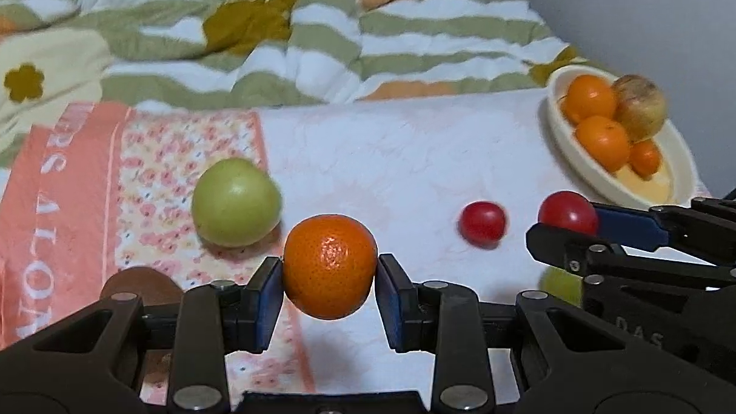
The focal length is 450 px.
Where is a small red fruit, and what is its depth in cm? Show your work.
Pixel: (481, 219)
Edges: (477, 245), (488, 201)
Size in pixels = √((488 − 477)² + (245 − 201)²) = 45 px
True size ≈ 3.1 cm
Distance from the camera = focal length × true size / size in pixels = 450 × 3.1 / 45 = 31.0 cm
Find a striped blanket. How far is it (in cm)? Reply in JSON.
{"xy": [154, 6], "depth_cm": 71.7}
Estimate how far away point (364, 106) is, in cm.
38.9
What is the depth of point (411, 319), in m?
0.107
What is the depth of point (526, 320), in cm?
8.7
